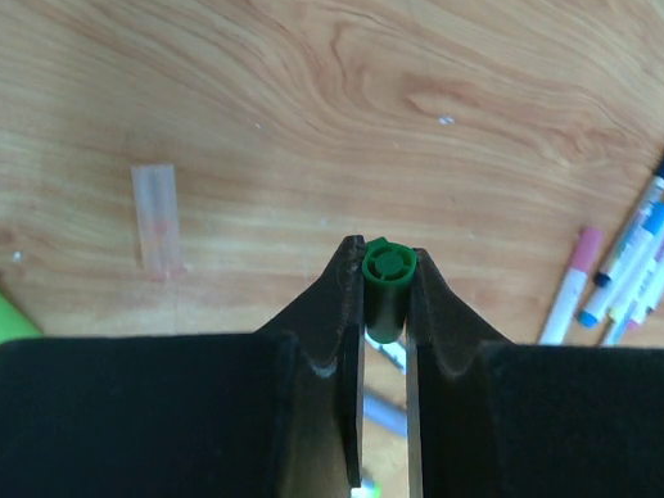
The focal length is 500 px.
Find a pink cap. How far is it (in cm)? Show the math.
Pixel: (586, 250)
Edge pixels: (579, 270), (595, 227)
Span in pixels = √((595 - 579)² + (270 - 227)²) = 46 px
Actual span ≈ 3.1 cm
Distance = focal length · actual span / span in pixels = 500 · 3.1 / 46 = 33.7 cm
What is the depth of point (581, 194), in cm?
33.2
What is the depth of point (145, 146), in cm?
16.5
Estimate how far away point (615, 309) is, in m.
0.380
